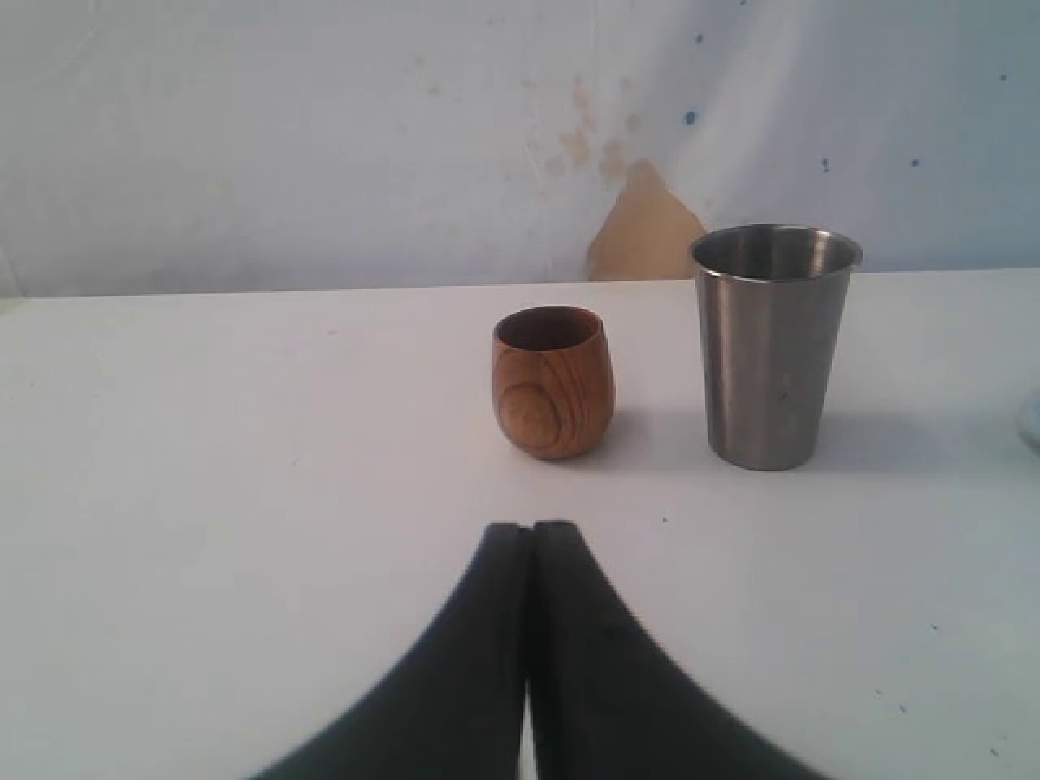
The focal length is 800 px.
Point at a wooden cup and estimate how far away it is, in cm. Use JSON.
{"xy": [553, 381], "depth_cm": 44.3}
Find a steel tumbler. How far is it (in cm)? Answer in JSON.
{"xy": [775, 346], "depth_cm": 40.8}
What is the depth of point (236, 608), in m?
0.392
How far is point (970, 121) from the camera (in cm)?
69.2
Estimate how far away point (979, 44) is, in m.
0.663
